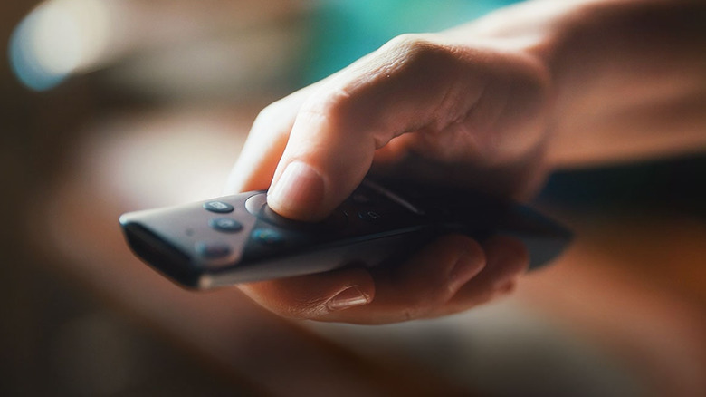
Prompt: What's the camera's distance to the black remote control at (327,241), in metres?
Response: Its depth is about 0.296 metres.

